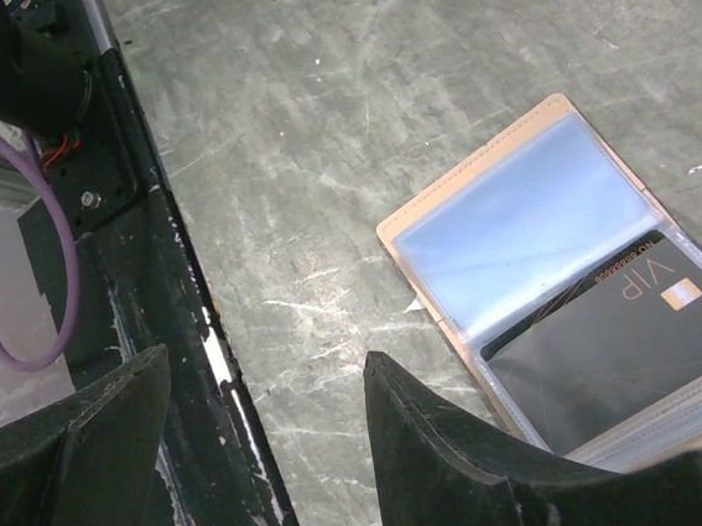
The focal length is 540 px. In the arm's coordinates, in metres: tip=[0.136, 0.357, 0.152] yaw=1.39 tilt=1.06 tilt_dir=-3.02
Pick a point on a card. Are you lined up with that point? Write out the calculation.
Card: at (644, 327)
Spot straight below the gripper: (402, 360)
Gap right in the image ~ 0.101 m
Gap up in the image ~ 0.012 m
Image right, in the arm's axes = (cos(yaw), sin(yaw)) = (cos(1.39), sin(1.39)) = (0.180, 0.984)
Image up, in the arm's axes = (-sin(yaw), cos(yaw)) = (-0.984, 0.180)
Move = gap right * image right + gap up * image up = 0.101 * (0.180, 0.984) + 0.012 * (-0.984, 0.180) = (0.006, 0.102) m
Target = tip + move = (0.136, 0.357) + (0.006, 0.102) = (0.142, 0.459) m
Distance to move = sqrt(0.006**2 + 0.102**2) = 0.102 m
Lined up (within 0.02 m)? 0.102 >= 0.02, so no
